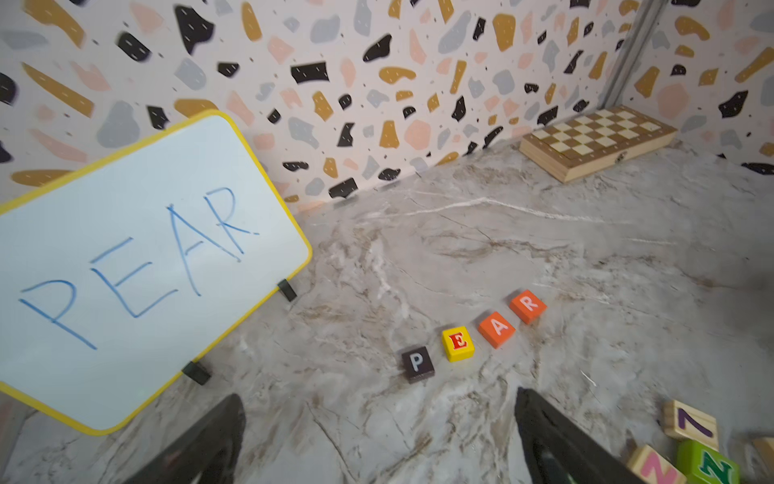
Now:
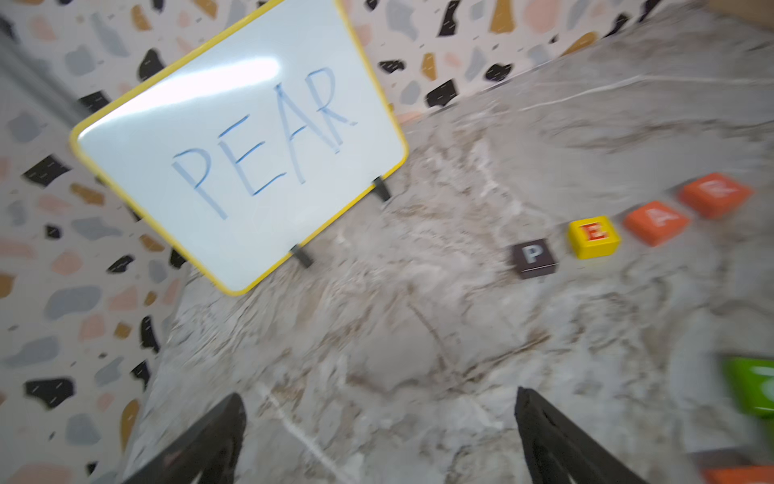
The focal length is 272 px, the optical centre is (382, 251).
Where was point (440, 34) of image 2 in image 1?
[339, 145]
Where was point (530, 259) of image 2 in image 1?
[415, 367]
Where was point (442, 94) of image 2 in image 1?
[343, 188]
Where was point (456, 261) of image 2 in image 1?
[357, 368]
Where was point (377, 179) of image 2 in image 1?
[282, 282]
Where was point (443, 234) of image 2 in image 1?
[345, 338]
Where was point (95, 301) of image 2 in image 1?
out of view
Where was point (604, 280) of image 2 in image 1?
[467, 380]
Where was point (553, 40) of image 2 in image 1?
[428, 155]
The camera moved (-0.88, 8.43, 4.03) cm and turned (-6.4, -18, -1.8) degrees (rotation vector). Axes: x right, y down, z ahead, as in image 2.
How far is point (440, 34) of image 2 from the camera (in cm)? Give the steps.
In image 1: (339, 145)
Lens distortion: small, but non-square pixels can throw off triangulation
Depth by eye ≈ 42.2 cm
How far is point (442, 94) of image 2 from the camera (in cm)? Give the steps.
In image 1: (343, 188)
Lens distortion: small, but non-square pixels can throw off triangulation
Depth by eye ≈ 48.4 cm
